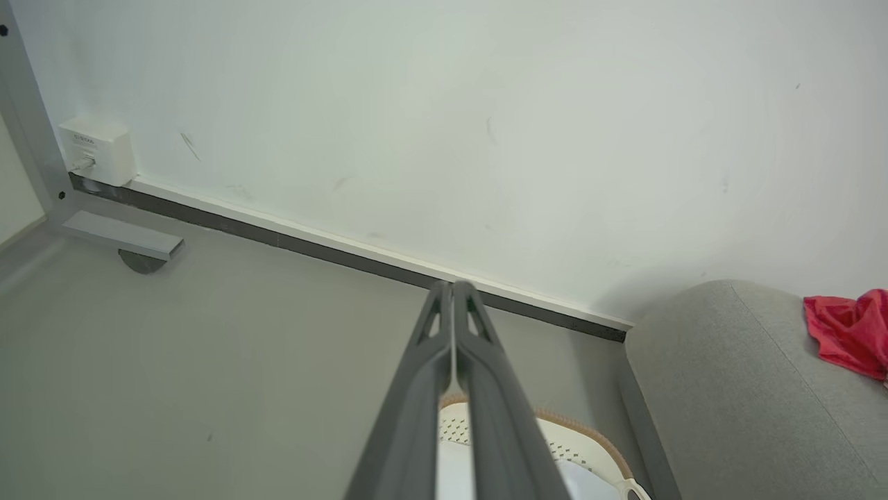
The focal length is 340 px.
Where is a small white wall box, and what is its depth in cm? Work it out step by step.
Pixel: (100, 160)
Opposite edges: (91, 116), (104, 183)
Span in the image = √((104 − 91)² + (183 − 116)²) = 68 px
Physical span ≈ 11.0 cm
Distance = focal length × physical span / span in the image = 340 × 11.0 / 68 = 55.0 cm
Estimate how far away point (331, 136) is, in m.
0.554
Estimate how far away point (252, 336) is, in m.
0.552
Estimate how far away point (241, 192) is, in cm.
62.7
